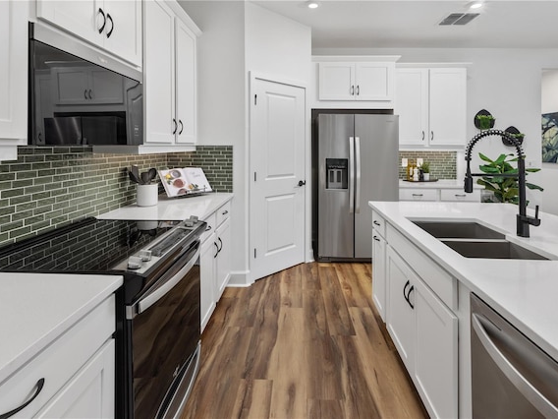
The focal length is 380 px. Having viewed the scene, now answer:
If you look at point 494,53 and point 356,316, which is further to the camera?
point 494,53

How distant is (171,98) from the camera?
9.22 feet

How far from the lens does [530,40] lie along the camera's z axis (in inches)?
189

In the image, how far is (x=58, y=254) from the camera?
1.44 metres

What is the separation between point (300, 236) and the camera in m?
4.30

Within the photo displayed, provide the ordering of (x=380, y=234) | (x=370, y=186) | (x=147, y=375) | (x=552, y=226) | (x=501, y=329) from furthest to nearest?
(x=370, y=186)
(x=380, y=234)
(x=552, y=226)
(x=147, y=375)
(x=501, y=329)

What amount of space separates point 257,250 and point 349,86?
2332mm

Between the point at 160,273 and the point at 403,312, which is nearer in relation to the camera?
the point at 160,273

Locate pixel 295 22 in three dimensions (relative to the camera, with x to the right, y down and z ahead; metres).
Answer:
(0.17, -1.99, 4.08)

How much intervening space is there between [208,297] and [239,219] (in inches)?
44.4

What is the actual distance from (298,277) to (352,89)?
238 centimetres

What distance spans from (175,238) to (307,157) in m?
2.79

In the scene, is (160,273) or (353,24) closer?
(160,273)

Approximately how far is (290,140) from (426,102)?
2032mm

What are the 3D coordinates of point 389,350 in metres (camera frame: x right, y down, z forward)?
(0.70, 0.89, 2.42)

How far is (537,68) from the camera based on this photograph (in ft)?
16.9

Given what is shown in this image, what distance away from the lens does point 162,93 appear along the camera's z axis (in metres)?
2.60

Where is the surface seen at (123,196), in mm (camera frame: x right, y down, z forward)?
(-1097, -94, 2725)

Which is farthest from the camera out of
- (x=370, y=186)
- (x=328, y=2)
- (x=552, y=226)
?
(x=370, y=186)

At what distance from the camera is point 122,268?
1.27 meters

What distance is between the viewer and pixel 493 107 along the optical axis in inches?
203

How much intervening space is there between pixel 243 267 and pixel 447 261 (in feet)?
8.37

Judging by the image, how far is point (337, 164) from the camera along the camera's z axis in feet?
14.8
